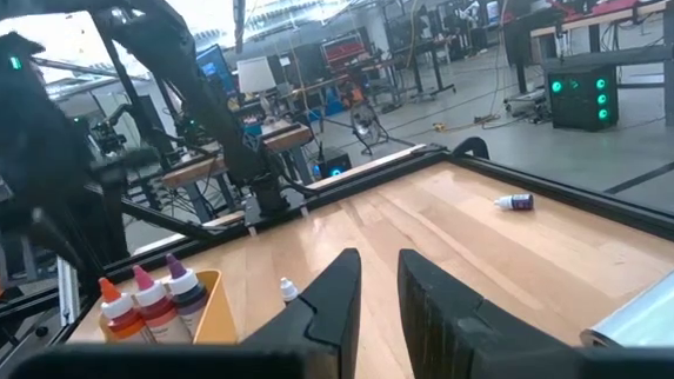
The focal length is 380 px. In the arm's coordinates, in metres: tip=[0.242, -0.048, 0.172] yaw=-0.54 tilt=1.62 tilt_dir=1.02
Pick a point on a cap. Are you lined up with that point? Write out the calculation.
Cap: pixel (152, 292)
Going straight down, the gripper lands: below the image
Offset right in the image ≈ -0.235 m
Offset up in the image ≈ 0.231 m
Image right, in the arm's axes = (cos(yaw), sin(yaw)) = (cos(-0.54), sin(-0.54)) = (0.858, -0.514)
Image up, in the arm's axes = (-sin(yaw), cos(yaw)) = (0.514, 0.858)
Move = offset right × image right + offset up × image up = -0.235 × (0.858, -0.514) + 0.231 × (0.514, 0.858) = (-0.083, 0.319) m
New position = tip + move = (0.242, -0.048) + (-0.083, 0.319) = (0.159, 0.271) m
Length of the move = √((-0.083)² + 0.319²) = 0.330 m
Lined up (within 0.02 m)? 0.330 ≥ 0.02, so no
